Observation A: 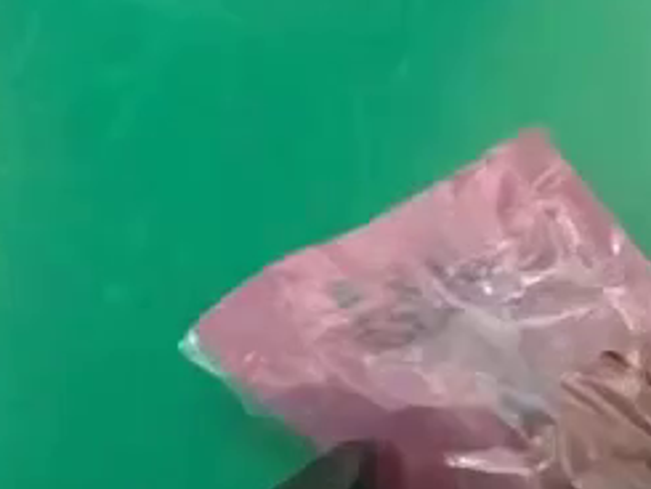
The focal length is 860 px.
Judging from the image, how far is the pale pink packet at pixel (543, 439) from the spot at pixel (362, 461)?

about 0.9 inches

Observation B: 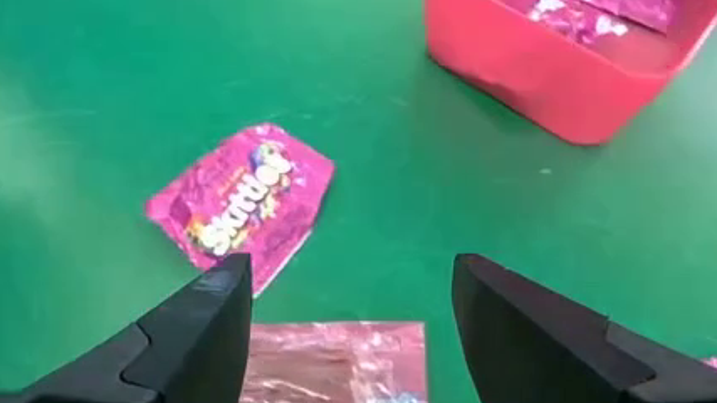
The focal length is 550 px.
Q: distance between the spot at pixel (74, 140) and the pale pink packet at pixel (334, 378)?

about 7.5 inches

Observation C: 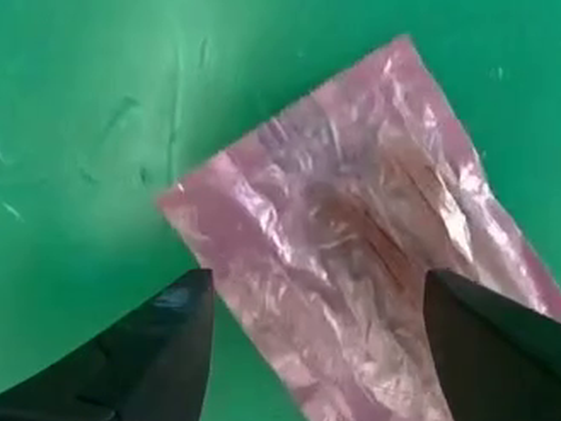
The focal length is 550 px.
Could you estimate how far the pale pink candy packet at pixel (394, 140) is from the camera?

about 4.6 inches

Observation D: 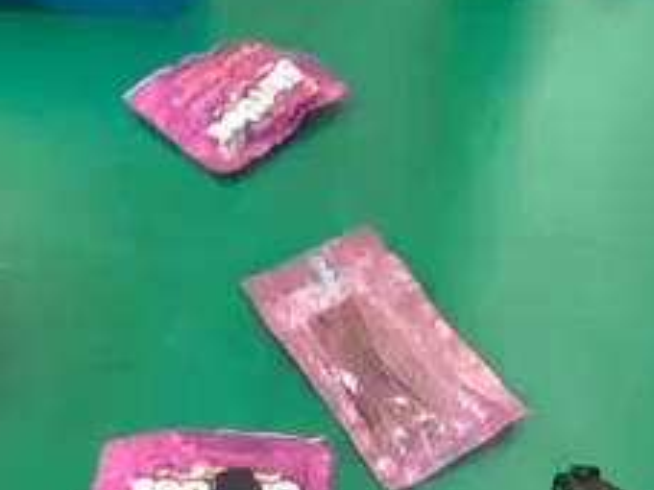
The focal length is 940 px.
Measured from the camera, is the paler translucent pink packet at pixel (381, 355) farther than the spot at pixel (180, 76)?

no

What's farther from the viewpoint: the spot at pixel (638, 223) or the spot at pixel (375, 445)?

the spot at pixel (638, 223)

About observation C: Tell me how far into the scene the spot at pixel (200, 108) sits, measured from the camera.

about 4.6 inches

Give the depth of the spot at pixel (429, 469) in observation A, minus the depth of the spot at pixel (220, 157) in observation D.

-13.0 inches

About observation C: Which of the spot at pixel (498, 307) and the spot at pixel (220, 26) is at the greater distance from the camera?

the spot at pixel (220, 26)

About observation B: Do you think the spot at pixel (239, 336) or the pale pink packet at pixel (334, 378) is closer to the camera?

the spot at pixel (239, 336)

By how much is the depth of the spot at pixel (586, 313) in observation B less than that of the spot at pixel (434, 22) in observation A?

2.2 inches

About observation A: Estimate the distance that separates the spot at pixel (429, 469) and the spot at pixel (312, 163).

about 1.9 inches

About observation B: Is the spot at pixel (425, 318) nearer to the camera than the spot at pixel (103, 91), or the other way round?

the spot at pixel (425, 318)

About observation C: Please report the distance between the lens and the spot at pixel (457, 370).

about 3.6 inches

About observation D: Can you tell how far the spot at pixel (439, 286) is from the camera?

about 15.5 inches

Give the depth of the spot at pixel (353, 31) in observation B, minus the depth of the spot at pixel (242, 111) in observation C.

8.0 inches

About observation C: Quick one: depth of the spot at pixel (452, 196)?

about 4.7 inches

